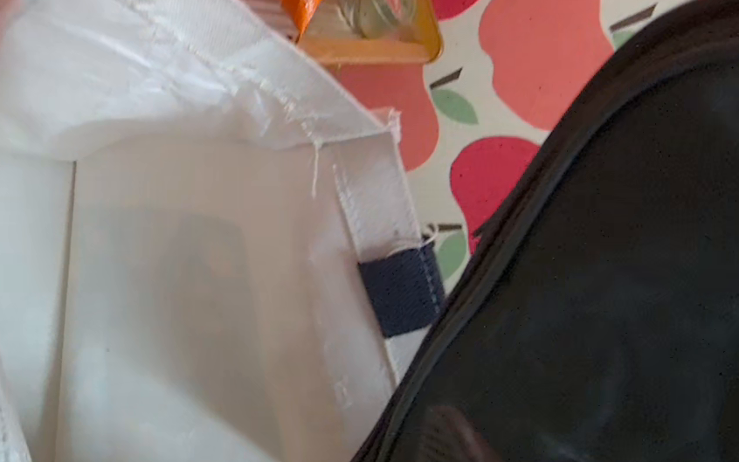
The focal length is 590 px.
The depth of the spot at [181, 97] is 23.4 cm.
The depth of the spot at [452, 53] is 81.0 cm.
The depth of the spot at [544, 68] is 77.3 cm.
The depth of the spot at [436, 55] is 72.9 cm.
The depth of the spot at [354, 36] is 55.6 cm.
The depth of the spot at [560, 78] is 76.9 cm.
